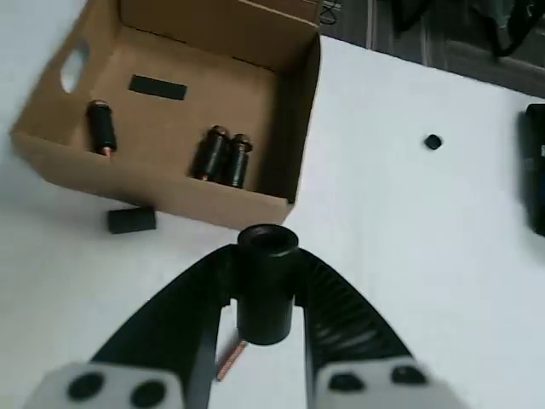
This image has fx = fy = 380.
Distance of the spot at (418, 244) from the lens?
Roughly 34.1 centimeters.

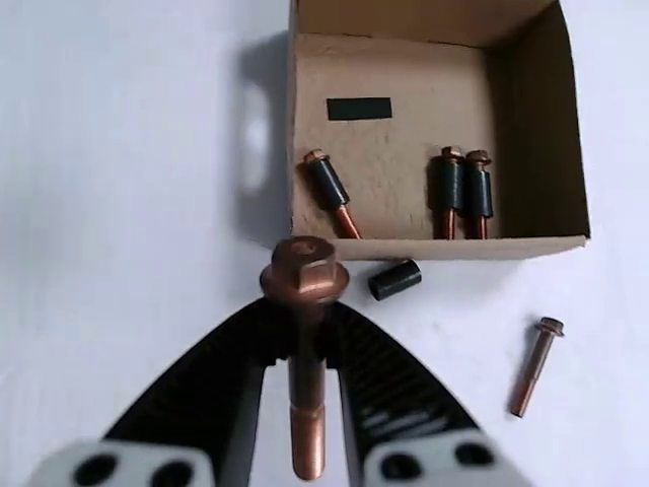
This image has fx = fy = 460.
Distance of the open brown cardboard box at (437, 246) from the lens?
Roughly 27.5 centimeters.

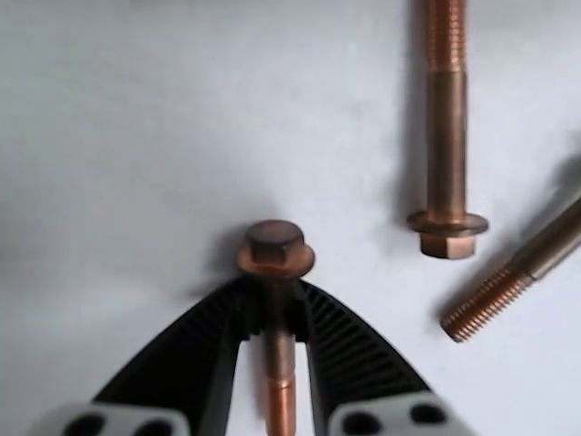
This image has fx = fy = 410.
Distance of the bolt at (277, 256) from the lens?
Roughly 10.6 centimeters.

